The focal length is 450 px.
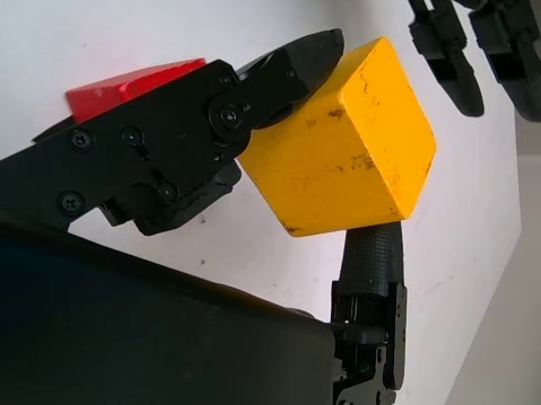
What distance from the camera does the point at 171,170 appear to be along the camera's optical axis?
8.6cm

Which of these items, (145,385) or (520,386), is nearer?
(145,385)

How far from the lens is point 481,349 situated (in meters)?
0.730

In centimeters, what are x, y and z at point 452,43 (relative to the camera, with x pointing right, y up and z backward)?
(12.8, 11.2, -30.8)

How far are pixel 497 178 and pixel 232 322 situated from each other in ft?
2.386

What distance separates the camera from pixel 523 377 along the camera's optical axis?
72.3 centimetres

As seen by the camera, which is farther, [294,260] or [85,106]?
[294,260]

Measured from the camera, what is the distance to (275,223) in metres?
0.321

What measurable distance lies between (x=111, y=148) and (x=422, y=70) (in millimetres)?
453

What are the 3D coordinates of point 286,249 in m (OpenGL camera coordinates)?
(0.012, -0.036, -0.333)

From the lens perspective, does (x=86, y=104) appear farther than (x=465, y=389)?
No

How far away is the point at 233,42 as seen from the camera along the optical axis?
0.276m

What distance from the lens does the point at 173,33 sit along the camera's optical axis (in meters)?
0.245

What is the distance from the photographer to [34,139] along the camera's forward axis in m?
0.199

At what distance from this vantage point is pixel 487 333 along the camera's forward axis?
29.66 inches

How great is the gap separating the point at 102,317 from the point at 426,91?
480mm

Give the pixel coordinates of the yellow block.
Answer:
[338, 141]
